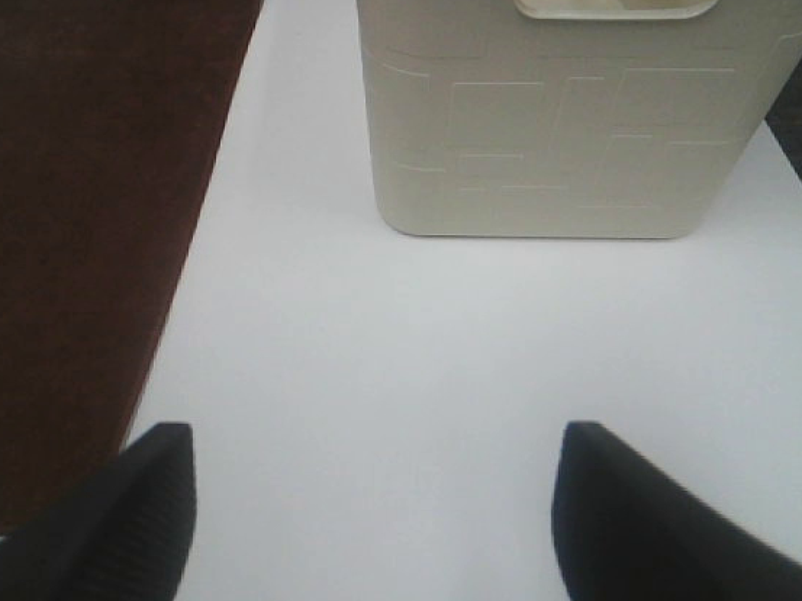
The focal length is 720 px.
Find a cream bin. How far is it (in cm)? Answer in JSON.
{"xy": [563, 108], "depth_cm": 37.4}
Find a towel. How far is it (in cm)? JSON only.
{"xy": [57, 227], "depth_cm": 47.6}
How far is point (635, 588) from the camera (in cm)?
9.1
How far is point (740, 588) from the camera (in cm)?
7.3
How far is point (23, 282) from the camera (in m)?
0.447
